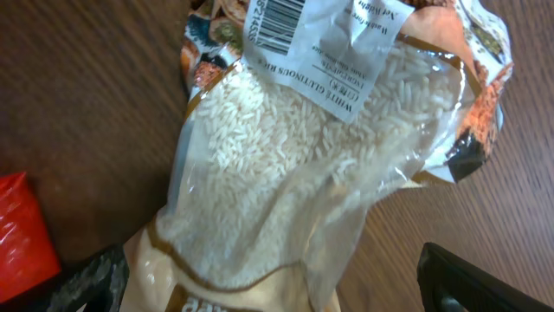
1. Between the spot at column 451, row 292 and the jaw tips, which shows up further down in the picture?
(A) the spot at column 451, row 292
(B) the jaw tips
A
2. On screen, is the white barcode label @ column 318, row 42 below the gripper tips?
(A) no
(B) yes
A
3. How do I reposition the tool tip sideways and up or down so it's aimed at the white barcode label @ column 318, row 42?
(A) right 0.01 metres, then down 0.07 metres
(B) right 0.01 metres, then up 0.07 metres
B
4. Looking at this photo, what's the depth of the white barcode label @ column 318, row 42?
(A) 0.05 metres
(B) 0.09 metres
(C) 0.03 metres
B
